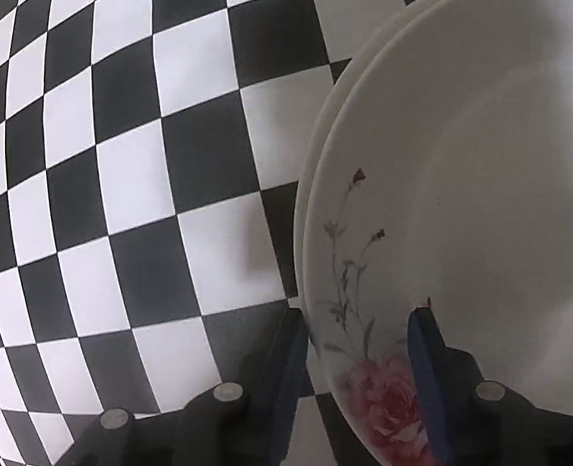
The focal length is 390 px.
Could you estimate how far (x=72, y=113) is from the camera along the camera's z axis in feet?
0.624

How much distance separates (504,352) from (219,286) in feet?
0.419

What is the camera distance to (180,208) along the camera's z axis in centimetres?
17.8

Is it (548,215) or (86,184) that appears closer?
(548,215)

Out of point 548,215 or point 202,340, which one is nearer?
point 548,215

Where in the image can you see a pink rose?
[390, 411]

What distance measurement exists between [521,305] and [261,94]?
0.479 feet

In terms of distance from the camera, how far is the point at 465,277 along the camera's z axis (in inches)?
5.19

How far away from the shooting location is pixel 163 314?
182mm

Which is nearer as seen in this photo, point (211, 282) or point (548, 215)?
point (548, 215)

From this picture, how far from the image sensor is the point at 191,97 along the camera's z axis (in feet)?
0.576

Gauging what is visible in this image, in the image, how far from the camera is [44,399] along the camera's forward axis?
20.6 cm

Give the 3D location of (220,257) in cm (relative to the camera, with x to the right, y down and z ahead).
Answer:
(-3.1, 1.1, 17.5)

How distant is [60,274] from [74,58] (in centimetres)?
12.6

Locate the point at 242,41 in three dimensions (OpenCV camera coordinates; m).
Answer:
(-0.024, -0.092, 0.170)

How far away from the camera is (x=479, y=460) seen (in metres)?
0.059

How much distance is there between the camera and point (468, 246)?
0.433 feet

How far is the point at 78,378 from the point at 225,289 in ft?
0.387
